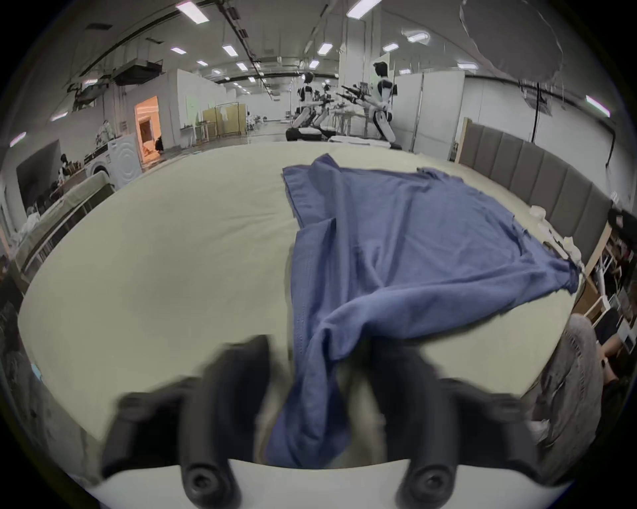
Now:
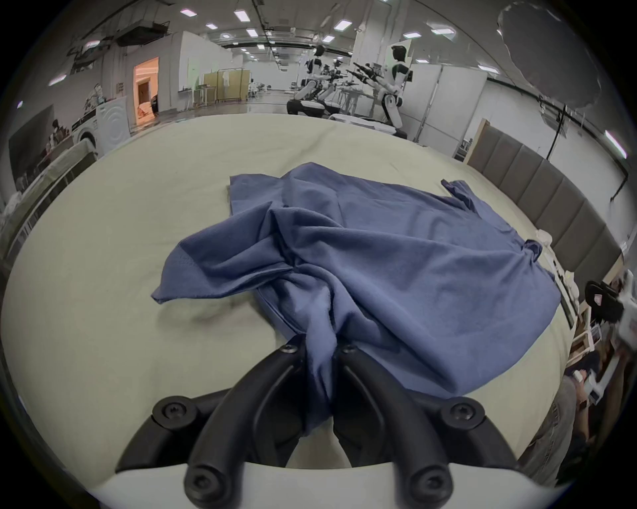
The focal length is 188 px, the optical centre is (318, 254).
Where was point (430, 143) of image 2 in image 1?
[422, 150]
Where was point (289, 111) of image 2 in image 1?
[288, 139]
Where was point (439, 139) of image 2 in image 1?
[432, 146]
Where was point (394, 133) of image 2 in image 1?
[389, 147]
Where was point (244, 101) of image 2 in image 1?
[244, 135]
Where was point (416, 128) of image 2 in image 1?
[409, 139]
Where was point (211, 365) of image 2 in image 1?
[284, 264]
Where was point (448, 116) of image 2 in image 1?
[437, 122]
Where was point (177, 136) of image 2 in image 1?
[203, 162]
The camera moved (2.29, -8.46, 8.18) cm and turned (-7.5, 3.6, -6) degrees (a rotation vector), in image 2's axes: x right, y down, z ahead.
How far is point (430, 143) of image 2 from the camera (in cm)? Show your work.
Match in image 1: (422, 150)
Lens distortion: too large to triangulate
Depth by eye ≈ 236.9 cm
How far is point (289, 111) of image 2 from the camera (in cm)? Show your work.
Match in image 1: (288, 139)
Lens distortion: too large to triangulate
Depth by eye ≈ 280.0 cm
